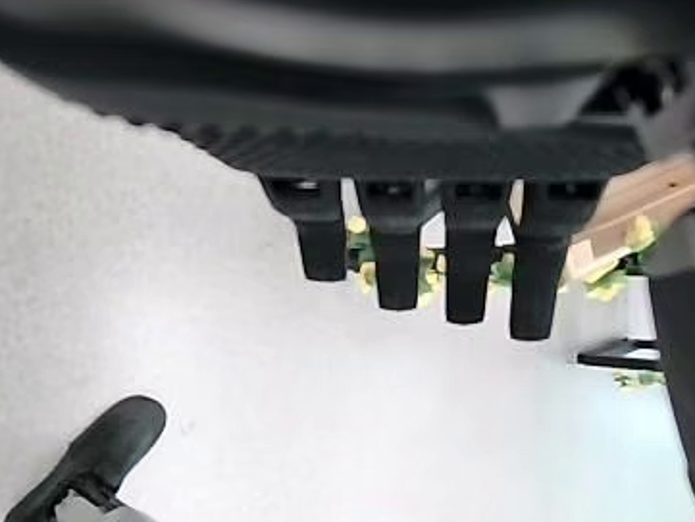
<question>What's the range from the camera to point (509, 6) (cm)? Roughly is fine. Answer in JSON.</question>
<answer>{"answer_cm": 5}</answer>
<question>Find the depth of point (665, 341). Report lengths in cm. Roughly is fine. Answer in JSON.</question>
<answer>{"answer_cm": 7}</answer>
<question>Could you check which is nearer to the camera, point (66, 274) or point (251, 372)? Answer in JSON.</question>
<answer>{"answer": "point (66, 274)"}</answer>
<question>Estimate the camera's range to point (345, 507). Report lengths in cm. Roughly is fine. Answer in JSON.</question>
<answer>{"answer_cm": 83}</answer>
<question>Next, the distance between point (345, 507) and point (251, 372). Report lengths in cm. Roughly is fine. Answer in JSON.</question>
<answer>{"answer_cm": 27}</answer>
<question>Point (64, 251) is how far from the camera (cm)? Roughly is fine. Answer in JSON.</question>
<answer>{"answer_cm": 63}</answer>
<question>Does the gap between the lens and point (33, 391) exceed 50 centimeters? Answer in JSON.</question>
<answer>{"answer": true}</answer>
